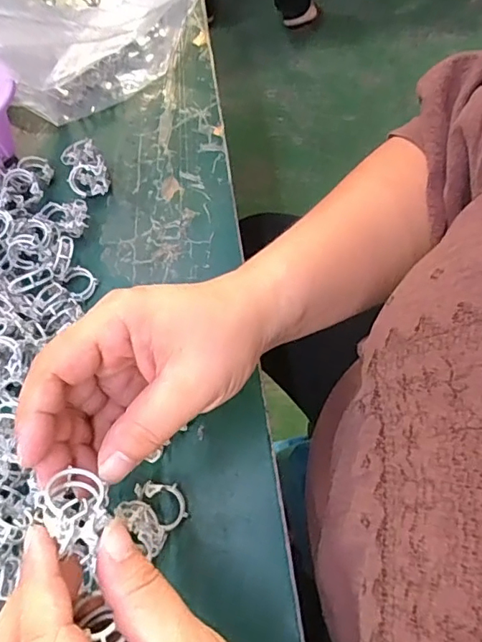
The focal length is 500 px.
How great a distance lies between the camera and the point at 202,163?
392 millimetres

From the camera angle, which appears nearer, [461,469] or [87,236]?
[461,469]

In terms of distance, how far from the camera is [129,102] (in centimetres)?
41.4

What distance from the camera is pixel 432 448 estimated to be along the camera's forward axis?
205 mm

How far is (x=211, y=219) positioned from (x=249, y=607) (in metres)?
0.248

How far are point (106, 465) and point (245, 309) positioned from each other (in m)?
0.090

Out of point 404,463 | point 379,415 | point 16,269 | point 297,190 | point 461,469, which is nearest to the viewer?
point 461,469

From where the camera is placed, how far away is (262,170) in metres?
1.213

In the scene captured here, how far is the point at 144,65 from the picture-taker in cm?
42.6

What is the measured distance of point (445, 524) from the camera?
0.192 meters

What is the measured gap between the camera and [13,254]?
343mm

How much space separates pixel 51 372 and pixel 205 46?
361mm

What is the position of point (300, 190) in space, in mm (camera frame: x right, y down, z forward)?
(144, -325, 1216)

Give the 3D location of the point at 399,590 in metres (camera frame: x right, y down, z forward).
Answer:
(0.059, 0.100, 0.202)

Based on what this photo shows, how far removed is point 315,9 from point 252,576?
146.9 centimetres

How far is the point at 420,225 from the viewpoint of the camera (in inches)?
11.38

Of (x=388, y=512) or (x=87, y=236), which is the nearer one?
(x=388, y=512)

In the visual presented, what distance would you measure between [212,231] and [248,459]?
161mm

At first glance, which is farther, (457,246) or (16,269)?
(16,269)

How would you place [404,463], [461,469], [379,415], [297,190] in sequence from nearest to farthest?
[461,469] → [404,463] → [379,415] → [297,190]

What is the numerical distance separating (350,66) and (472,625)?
4.806 ft

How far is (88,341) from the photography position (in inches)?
8.09

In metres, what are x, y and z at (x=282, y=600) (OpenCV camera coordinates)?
(0.022, 0.151, 0.292)
